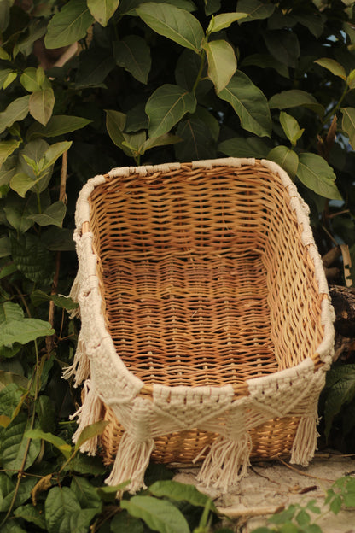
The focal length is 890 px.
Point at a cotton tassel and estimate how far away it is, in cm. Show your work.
Location: (88, 418)
Opposite edges: (85, 452), (90, 381)
Size in pixels = √((90 − 85)² + (452 − 381)²) = 71 px
Real size ≈ 10.0 cm
Depth = focal length × real size / size in pixels = 890 × 10.0 / 71 = 125.4 cm
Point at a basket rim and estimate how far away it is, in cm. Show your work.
Location: (307, 242)
Opposite edges: (79, 193), (333, 349)
Size in pixels = √((333 − 79)² + (349 − 193)²) = 298 px
Real size ≈ 43.9 cm
Depth = focal length × real size / size in pixels = 890 × 43.9 / 298 = 131.1 cm
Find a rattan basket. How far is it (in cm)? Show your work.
Location: (198, 317)
Opposite edges: (190, 163), (208, 483)
Size in pixels = √((208 − 190)² + (483 − 163)²) = 321 px
Real size ≈ 52.1 cm
Depth = focal length × real size / size in pixels = 890 × 52.1 / 321 = 144.5 cm
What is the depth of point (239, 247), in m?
1.578
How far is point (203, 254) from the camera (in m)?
1.585
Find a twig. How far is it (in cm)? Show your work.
Location: (57, 256)
Opposite edges: (49, 354), (66, 152)
Size in pixels = √((66 − 49)² + (354 − 152)²) = 203 px
Real size ≈ 33.1 cm
Depth = focal length × real size / size in pixels = 890 × 33.1 / 203 = 145.1 cm
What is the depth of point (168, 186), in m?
1.509
